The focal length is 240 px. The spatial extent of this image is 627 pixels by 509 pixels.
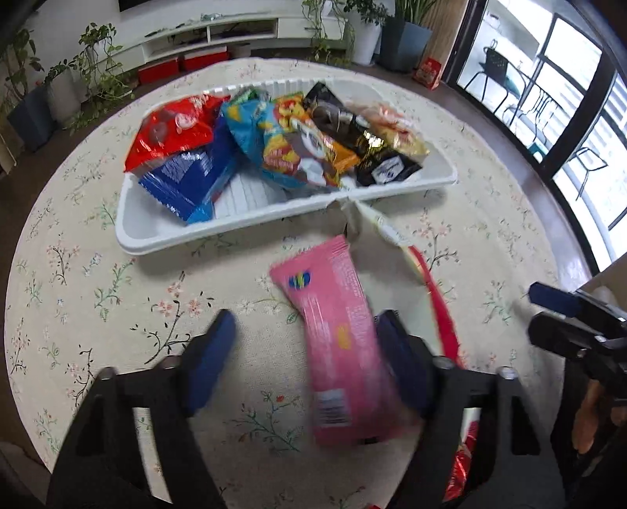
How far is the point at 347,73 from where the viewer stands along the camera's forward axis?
33.9 cm

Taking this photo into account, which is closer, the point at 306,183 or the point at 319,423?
the point at 319,423

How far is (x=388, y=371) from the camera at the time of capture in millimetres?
99

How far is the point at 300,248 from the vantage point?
0.16 meters

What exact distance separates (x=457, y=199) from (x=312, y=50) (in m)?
1.89

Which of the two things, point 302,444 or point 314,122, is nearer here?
point 302,444

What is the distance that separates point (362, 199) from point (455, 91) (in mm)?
2710

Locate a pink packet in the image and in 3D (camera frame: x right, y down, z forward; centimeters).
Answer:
[337,333], at (1.6, 4.0, 11.3)

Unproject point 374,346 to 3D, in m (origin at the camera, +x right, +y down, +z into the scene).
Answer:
(0.033, 0.046, 0.107)

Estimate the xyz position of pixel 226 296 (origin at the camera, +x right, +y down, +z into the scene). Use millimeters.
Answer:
(-49, 28, 142)

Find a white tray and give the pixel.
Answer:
(157, 235)

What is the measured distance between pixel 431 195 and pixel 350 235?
0.12 meters

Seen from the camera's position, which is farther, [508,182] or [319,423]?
[508,182]

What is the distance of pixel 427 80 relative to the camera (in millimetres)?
1510

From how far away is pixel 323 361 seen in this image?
0.11 m

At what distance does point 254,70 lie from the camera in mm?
300

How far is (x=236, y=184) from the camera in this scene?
0.18 meters

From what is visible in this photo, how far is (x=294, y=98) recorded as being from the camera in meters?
0.20

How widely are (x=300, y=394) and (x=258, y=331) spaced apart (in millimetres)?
45
